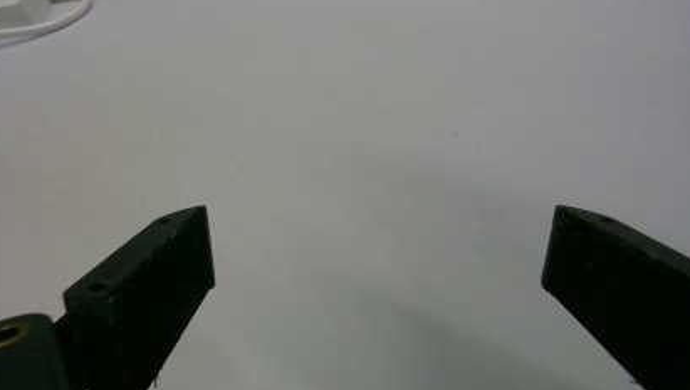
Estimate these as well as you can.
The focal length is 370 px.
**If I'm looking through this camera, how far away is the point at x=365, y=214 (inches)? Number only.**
6.6

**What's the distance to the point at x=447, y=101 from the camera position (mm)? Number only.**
216

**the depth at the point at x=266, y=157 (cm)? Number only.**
19.7

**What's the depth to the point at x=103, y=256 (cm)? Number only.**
16.4

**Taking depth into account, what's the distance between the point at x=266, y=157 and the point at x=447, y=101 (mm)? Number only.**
110

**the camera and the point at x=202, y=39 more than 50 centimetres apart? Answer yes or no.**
no

